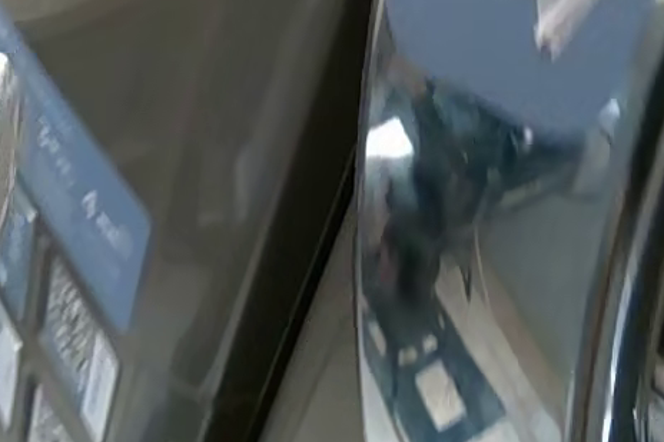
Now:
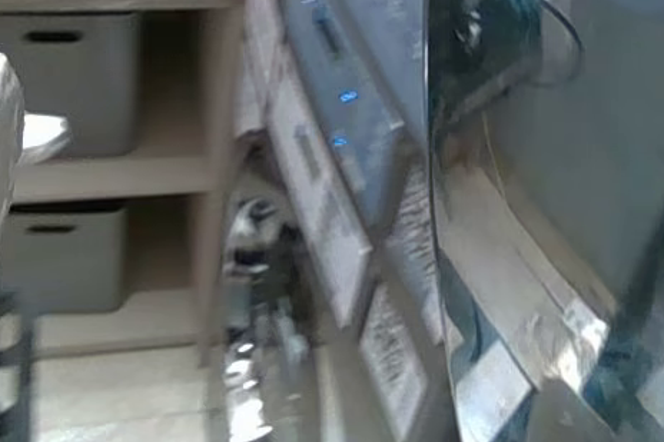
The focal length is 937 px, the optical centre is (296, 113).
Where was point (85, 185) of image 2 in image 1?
out of view
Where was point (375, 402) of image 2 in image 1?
out of view
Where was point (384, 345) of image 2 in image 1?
out of view
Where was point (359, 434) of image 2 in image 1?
out of view
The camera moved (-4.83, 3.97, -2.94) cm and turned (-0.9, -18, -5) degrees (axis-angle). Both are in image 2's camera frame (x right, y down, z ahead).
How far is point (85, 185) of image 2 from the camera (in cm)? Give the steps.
In image 1: out of view, so can't triangulate
Estimated depth ≈ 142.8 cm
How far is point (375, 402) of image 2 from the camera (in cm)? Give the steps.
In image 1: out of view, so can't triangulate
Estimated depth ≈ 75.3 cm
